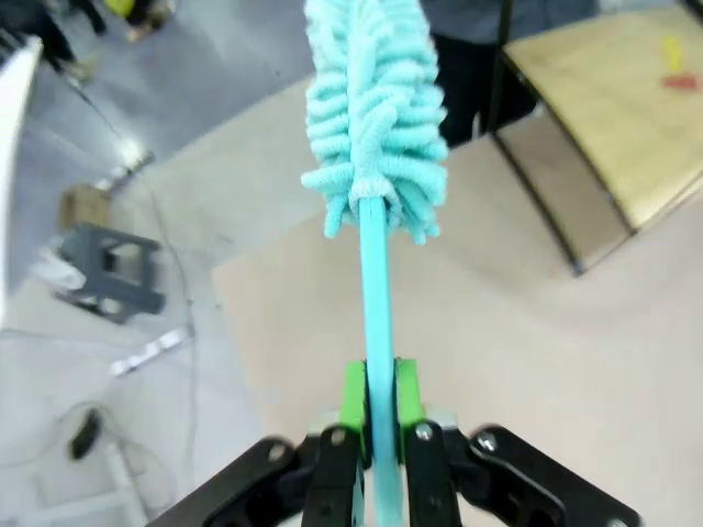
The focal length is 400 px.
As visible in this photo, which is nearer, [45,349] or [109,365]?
[109,365]

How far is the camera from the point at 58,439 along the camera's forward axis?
60.84 inches

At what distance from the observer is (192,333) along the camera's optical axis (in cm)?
147.3

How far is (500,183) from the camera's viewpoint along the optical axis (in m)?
0.43

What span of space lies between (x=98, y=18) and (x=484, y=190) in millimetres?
3572

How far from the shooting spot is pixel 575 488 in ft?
0.24

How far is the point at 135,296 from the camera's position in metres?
1.44

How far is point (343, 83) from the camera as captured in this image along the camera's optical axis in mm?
147

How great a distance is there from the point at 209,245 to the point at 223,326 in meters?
0.34

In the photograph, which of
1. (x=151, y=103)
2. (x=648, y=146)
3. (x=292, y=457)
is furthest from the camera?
(x=151, y=103)

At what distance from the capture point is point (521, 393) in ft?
1.24

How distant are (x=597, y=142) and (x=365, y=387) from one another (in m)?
0.26

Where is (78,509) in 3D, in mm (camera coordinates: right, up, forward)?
(-1096, -946, 1096)

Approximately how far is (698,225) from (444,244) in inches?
13.20

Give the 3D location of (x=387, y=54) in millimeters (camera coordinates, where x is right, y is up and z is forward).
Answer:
(13, 88, 145)

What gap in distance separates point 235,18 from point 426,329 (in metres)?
2.23

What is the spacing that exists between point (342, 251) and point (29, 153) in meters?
2.96

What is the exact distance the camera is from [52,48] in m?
1.99

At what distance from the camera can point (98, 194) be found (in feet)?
5.58

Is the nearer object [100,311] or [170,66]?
[100,311]

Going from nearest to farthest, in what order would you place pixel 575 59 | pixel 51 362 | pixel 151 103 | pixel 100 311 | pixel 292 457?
pixel 292 457 → pixel 575 59 → pixel 100 311 → pixel 51 362 → pixel 151 103

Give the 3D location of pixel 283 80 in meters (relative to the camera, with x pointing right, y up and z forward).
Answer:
(-0.323, 0.866, 1.655)

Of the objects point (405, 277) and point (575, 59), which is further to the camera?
point (405, 277)
